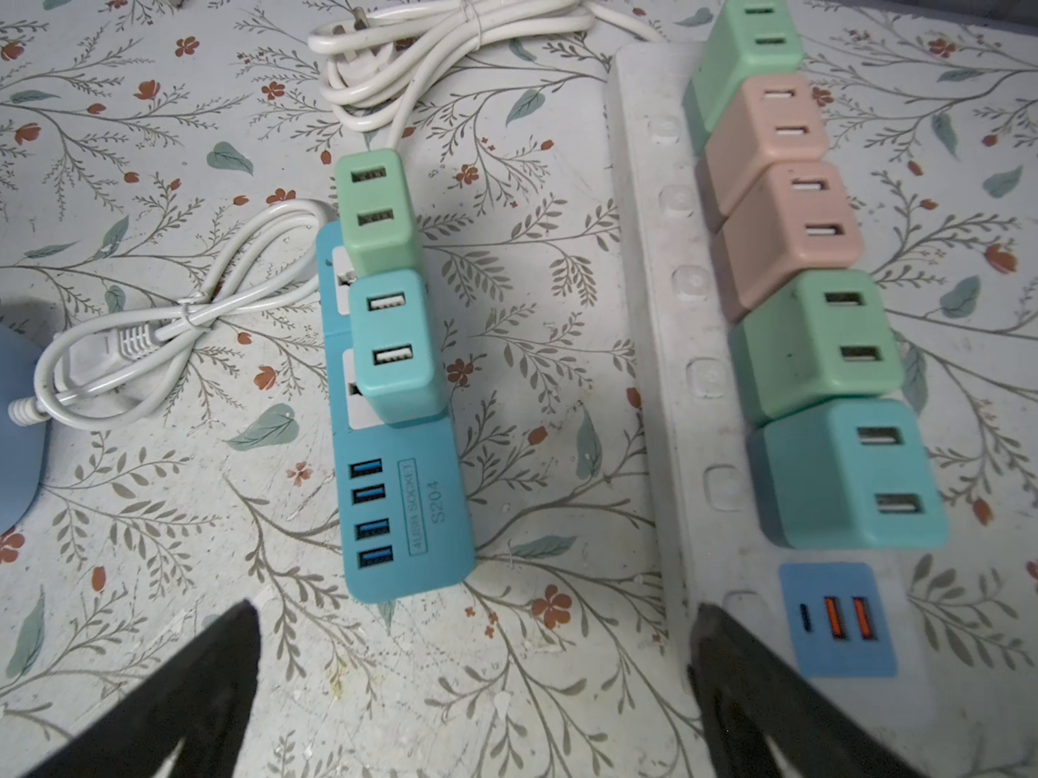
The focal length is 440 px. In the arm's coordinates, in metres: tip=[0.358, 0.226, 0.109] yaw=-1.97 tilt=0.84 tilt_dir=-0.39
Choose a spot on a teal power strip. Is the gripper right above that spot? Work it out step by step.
Teal power strip: pixel (405, 528)
Going straight down, the gripper lands at: (476, 596)
Offset right in the image: about -0.027 m
Offset up in the image: about 0.025 m
Image right, in the arm's axes = (cos(yaw), sin(yaw)) = (cos(-1.97), sin(-1.97)) = (-0.389, -0.921)
Image up, in the arm's axes = (-sin(yaw), cos(yaw)) = (0.921, -0.389)
Move = offset right * image right + offset up * image up = -0.027 * (-0.389, -0.921) + 0.025 * (0.921, -0.389) = (0.034, 0.015) m
Target = tip + move = (0.358, 0.226) + (0.034, 0.015) = (0.392, 0.241) m
Length of the move = sqrt(0.034^2 + 0.015^2) = 0.037 m
Lined up (within 0.02 m)? 0.037 >= 0.02, so no
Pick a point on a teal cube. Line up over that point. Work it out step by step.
Teal cube: pixel (838, 460)
Going straight down, the gripper lands at: (476, 596)
Offset right in the image: about 0.107 m
Offset up in the image: about 0.037 m
Image right, in the arm's axes = (cos(yaw), sin(yaw)) = (cos(-1.97), sin(-1.97)) = (-0.389, -0.921)
Image up, in the arm's axes = (-sin(yaw), cos(yaw)) = (0.921, -0.389)
Move = offset right * image right + offset up * image up = 0.107 * (-0.389, -0.921) + 0.037 * (0.921, -0.389) = (-0.008, -0.113) m
Target = tip + move = (0.358, 0.226) + (-0.008, -0.113) = (0.350, 0.113) m
Length of the move = sqrt((-0.008)^2 + (-0.113)^2) = 0.113 m
Already lined up (within 0.02 m)? 0.113 >= 0.02, so no
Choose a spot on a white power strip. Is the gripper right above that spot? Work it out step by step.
White power strip: pixel (721, 560)
Going straight down, the gripper lands at: (476, 596)
Offset right in the image: about 0.090 m
Offset up in the image: about 0.012 m
Image right, in the arm's axes = (cos(yaw), sin(yaw)) = (cos(-1.97), sin(-1.97)) = (-0.389, -0.921)
Image up, in the arm's axes = (-sin(yaw), cos(yaw)) = (0.921, -0.389)
Move = offset right * image right + offset up * image up = 0.090 * (-0.389, -0.921) + 0.012 * (0.921, -0.389) = (-0.024, -0.088) m
Target = tip + move = (0.358, 0.226) + (-0.024, -0.088) = (0.334, 0.138) m
Length of the move = sqrt((-0.024)^2 + (-0.088)^2) = 0.091 m
Lined up (within 0.02 m)? 0.091 >= 0.02, so no
